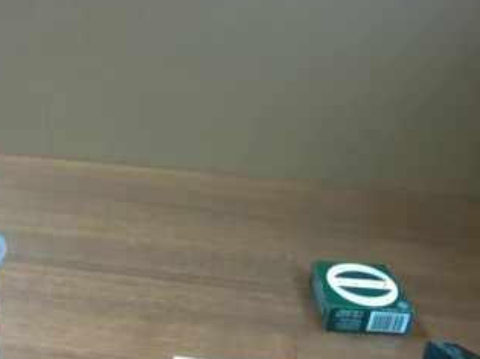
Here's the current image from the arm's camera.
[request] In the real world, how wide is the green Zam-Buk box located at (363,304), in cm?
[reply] 7.1cm.
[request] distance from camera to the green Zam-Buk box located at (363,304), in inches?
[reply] 14.8in.
